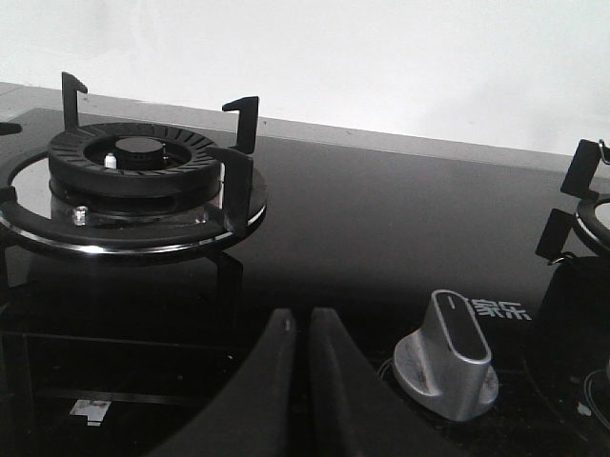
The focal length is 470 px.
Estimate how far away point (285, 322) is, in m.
0.10
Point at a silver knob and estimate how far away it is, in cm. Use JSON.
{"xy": [447, 355], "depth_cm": 17.6}
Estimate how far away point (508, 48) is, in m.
0.56
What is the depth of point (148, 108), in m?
0.55
